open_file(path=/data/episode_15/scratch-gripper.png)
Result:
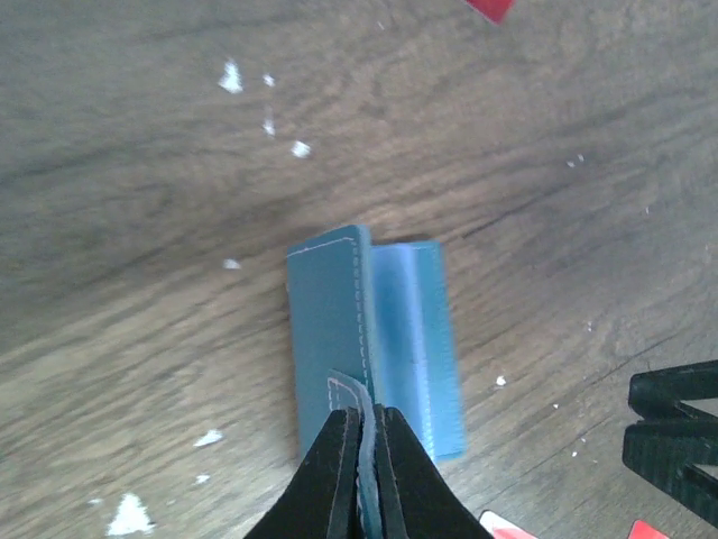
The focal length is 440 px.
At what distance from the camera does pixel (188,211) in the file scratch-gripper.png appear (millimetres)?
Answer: 193mm
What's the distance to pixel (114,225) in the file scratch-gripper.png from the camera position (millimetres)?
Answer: 185mm
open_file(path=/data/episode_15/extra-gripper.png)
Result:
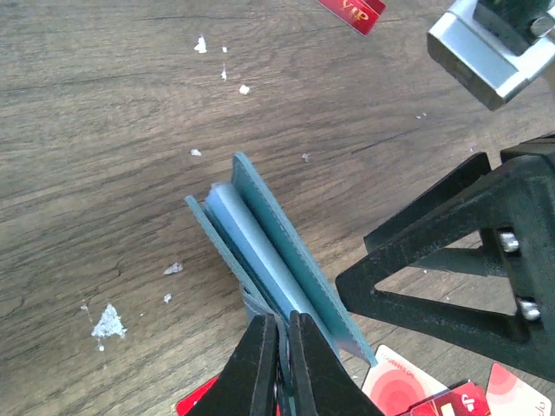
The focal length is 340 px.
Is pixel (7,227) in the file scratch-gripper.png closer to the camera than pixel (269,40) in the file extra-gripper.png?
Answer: Yep
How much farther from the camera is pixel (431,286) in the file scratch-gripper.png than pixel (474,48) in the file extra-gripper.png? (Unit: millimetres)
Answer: 90mm
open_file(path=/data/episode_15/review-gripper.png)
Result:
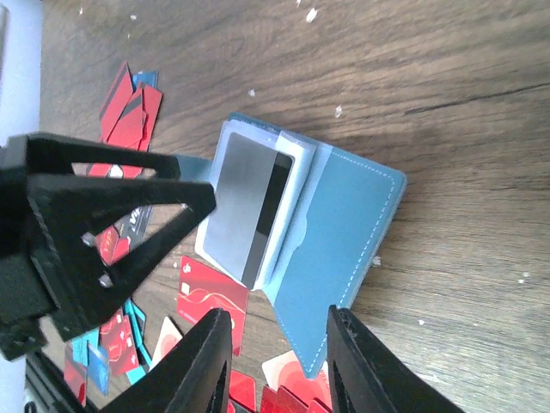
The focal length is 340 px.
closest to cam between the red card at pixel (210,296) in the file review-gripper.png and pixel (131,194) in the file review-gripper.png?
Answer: Pixel (131,194) in the file review-gripper.png
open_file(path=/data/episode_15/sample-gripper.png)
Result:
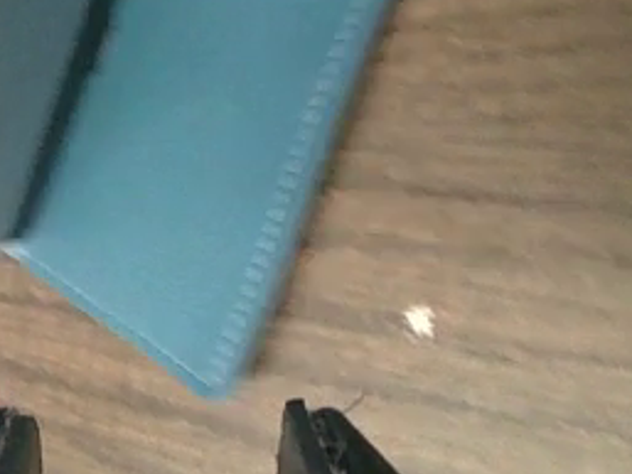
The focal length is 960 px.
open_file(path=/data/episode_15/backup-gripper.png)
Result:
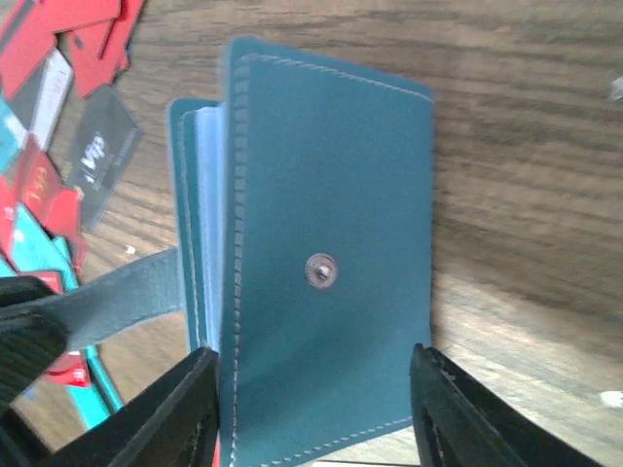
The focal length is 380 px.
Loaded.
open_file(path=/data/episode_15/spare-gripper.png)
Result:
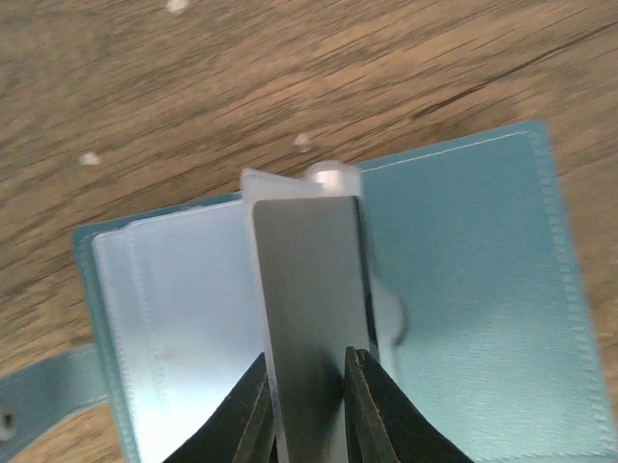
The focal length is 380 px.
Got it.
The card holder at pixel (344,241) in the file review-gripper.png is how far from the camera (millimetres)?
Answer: 158mm
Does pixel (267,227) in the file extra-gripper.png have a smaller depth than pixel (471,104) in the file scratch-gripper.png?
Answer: Yep
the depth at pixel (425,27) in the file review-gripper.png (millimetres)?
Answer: 159mm
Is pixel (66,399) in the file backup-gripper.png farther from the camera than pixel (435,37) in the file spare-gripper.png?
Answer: Yep
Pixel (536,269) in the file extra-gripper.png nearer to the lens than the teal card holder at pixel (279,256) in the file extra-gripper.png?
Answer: Yep
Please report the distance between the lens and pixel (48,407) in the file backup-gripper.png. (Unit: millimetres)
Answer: 301mm
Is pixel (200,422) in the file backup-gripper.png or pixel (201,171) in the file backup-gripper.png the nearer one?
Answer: Pixel (200,422) in the file backup-gripper.png
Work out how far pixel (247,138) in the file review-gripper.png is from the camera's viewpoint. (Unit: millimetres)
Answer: 206mm
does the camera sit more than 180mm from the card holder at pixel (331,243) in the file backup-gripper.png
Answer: Nope
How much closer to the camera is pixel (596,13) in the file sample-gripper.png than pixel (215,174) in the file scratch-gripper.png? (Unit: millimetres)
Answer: 47mm
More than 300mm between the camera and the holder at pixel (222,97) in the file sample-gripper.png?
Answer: Nope
